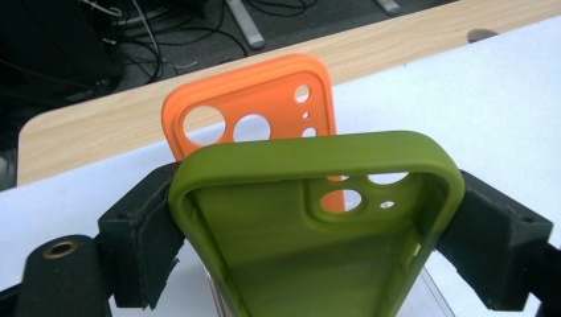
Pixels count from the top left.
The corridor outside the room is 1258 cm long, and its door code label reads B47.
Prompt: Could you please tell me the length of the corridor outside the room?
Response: The corridor is 1258 cm long.

Prompt: I need to know: is the orange phone case at pixel (256, 110) nearer the camera than the surface at (69, 15) is?
Response: Yes

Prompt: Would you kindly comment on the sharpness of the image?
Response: Slightly soft and grainy

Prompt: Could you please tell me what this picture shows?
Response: A black gripper is around a green phone case above a table, with an orange phone case behind it.

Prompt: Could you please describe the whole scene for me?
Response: Two phone cases, one green and one orange, are seen from above over a table with a white covering and a wood-toned edge. Black gripper fingers are on either side of the green case. Beyond the table, cables lie on a dark floor.

Prompt: Distance of the olive-green phone case at pixel (318, 223) from camera < 20 cm?
Response: Yes

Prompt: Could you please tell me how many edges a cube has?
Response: A cube has 12 edges.

